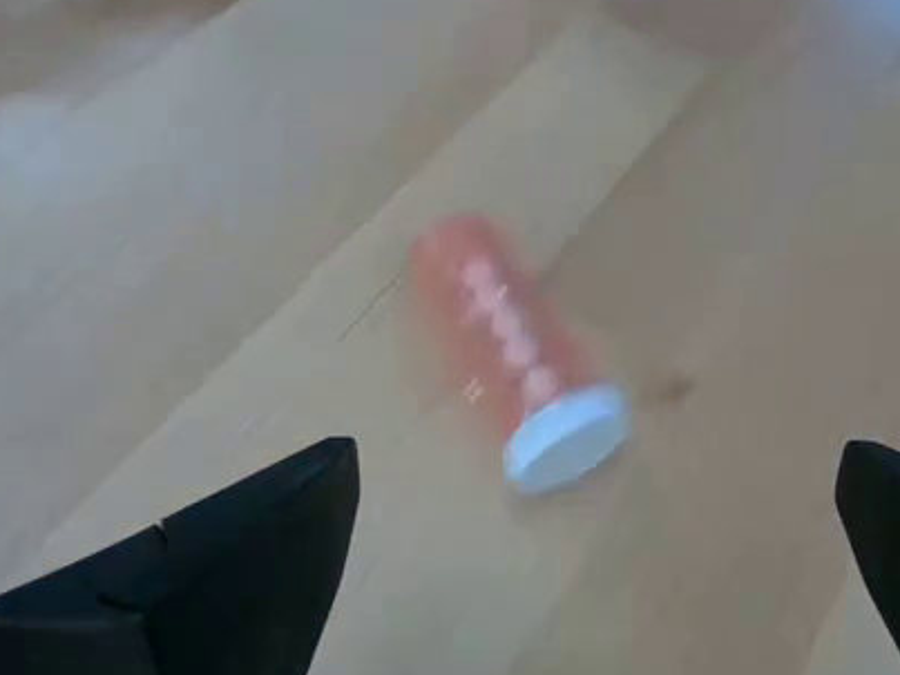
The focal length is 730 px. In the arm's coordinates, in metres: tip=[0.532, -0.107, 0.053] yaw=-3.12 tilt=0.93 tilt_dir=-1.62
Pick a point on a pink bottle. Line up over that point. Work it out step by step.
Pink bottle: at (514, 356)
Going straight down, the gripper lands at: (560, 574)
Gap right in the picture ≈ -0.011 m
Gap up in the picture ≈ 0.050 m
Picture right, in the arm's axes = (cos(yaw), sin(yaw)) = (cos(-3.12), sin(-3.12)) = (-1.000, -0.022)
Picture up, in the arm's axes = (-sin(yaw), cos(yaw)) = (0.022, -1.000)
Move = gap right · picture right + gap up · picture up = -0.011 · (-1.000, -0.022) + 0.050 · (0.022, -1.000) = (0.012, -0.050) m
New position = tip + move = (0.532, -0.107) + (0.012, -0.050) = (0.544, -0.157) m
Distance to move = √(0.012² + (-0.050)²) = 0.051 m
Lined up to begin with (within 0.02 m)? 0.051 ≥ 0.02, so no
